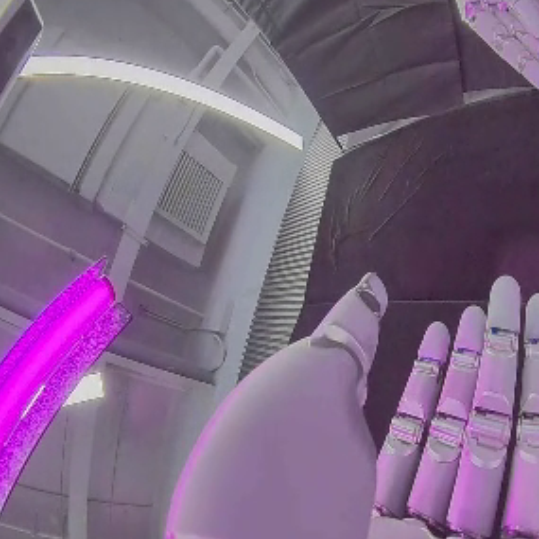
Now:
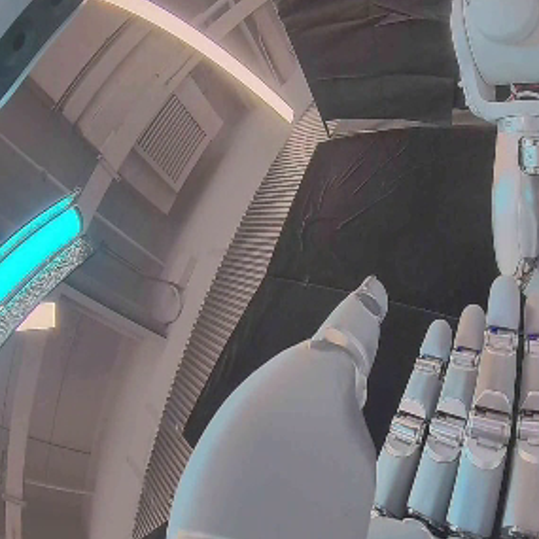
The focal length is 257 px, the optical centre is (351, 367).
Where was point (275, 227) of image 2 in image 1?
[305, 255]
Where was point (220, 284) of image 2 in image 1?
[260, 322]
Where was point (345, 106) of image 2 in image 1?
[353, 118]
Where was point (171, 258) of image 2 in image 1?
[208, 307]
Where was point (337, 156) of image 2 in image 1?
[355, 168]
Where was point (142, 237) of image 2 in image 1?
[178, 293]
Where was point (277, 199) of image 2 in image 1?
[302, 227]
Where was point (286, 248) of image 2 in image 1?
[321, 273]
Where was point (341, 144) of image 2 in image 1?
[357, 156]
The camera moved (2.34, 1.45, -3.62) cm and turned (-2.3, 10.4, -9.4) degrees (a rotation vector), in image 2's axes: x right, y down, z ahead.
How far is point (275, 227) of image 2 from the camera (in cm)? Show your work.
Match in image 1: (305, 255)
Lens distortion: too large to triangulate
Depth by eye ≈ 143.0 cm
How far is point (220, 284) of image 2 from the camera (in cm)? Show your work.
Match in image 1: (260, 322)
Lens distortion: too large to triangulate
Depth by eye ≈ 156.4 cm
